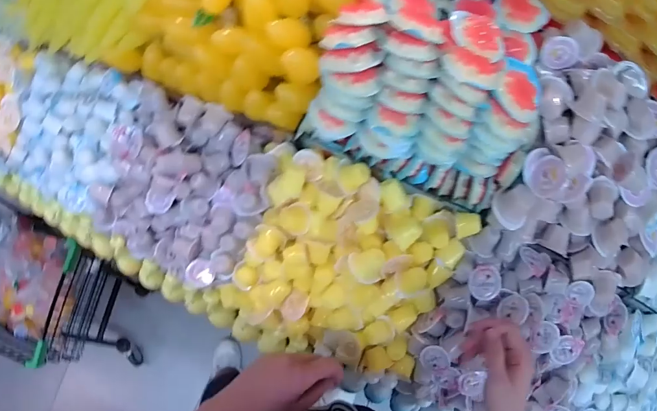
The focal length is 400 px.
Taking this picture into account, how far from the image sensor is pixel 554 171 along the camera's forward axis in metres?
0.442

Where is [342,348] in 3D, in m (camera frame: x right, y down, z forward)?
(0.026, 0.217, 0.582)

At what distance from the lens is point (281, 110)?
52.7 centimetres

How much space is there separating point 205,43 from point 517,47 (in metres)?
0.410

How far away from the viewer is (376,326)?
1.874 feet

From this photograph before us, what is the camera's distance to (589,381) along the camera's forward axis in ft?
1.688

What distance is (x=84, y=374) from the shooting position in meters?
1.308

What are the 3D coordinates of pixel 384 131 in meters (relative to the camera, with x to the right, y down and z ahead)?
(0.068, -0.087, 0.463)

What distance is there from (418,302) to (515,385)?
0.707ft

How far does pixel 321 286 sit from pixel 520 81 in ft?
1.292

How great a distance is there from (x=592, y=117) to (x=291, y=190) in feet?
1.418

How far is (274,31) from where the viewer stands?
0.448m

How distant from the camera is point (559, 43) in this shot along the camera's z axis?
428 mm

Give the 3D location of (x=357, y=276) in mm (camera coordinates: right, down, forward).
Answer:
(39, 94, 530)

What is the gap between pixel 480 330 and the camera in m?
0.423

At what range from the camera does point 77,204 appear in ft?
2.030
